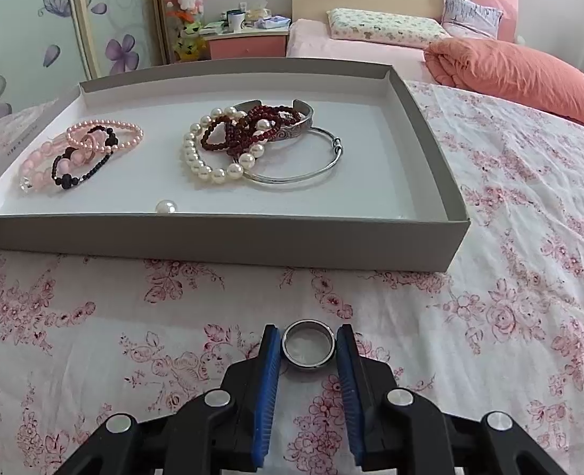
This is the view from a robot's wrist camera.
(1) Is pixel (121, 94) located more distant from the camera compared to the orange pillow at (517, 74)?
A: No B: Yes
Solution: A
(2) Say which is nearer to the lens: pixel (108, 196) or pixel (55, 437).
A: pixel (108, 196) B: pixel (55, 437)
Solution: B
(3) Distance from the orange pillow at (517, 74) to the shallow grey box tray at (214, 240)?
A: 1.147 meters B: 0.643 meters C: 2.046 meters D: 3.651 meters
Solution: A
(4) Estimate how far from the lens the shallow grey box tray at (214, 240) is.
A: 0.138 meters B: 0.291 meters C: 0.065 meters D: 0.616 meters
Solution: A
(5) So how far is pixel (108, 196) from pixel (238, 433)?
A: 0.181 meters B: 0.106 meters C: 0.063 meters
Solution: A
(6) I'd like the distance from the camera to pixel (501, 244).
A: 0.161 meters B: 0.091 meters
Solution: A
